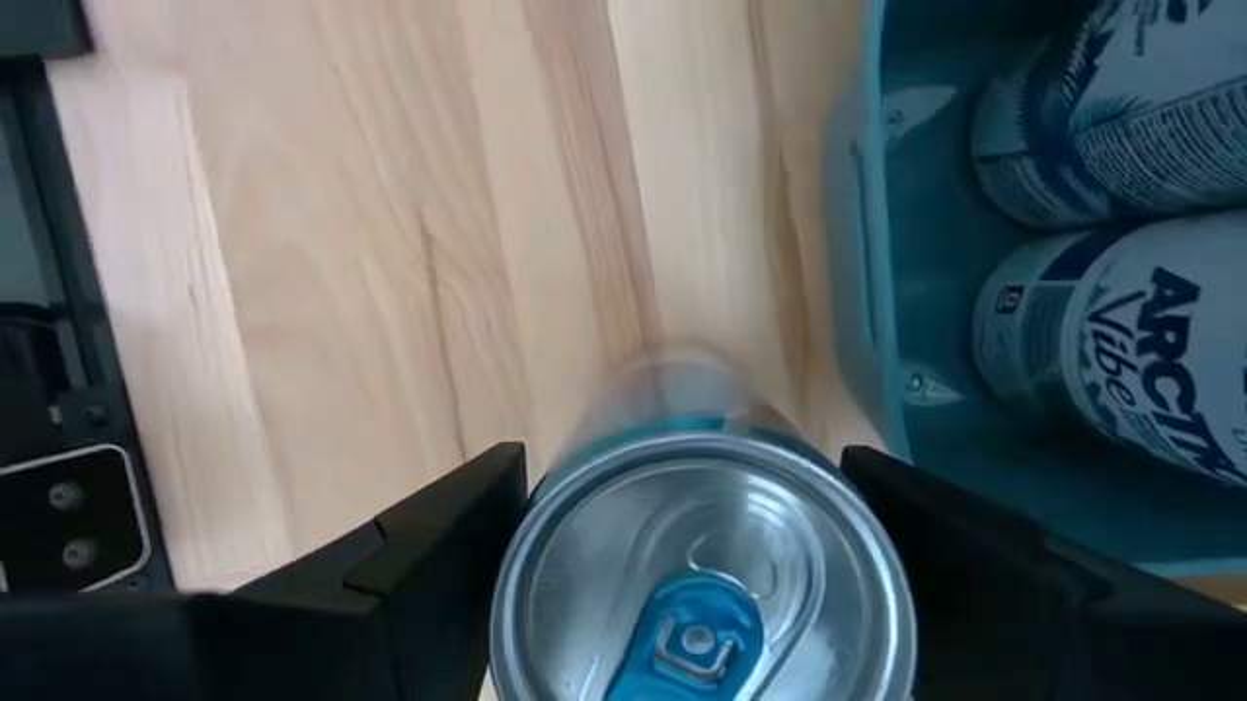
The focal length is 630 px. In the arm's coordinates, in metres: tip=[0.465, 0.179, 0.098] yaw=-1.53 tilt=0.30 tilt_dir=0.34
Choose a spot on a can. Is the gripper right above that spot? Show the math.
Can: at (704, 577)
Going straight down, the gripper lands at: (685, 461)
Gap right in the image ≈ 0.003 m
Gap up in the image ≈ -0.006 m
Image right, in the arm's axes = (cos(yaw), sin(yaw)) = (cos(-1.53), sin(-1.53)) = (0.041, -0.999)
Image up, in the arm's axes = (-sin(yaw), cos(yaw)) = (0.999, 0.041)
Move = gap right × image right + gap up × image up = 0.003 × (0.041, -0.999) + (-0.006) × (0.999, 0.041) = (-0.006, -0.003) m
Target = tip + move = (0.465, 0.179) + (-0.006, -0.003) = (0.459, 0.176) m
Distance to move = √((-0.006)² + (-0.003)²) = 0.007 m
Lined up (within 0.02 m)? 0.007 < 0.02, so yes
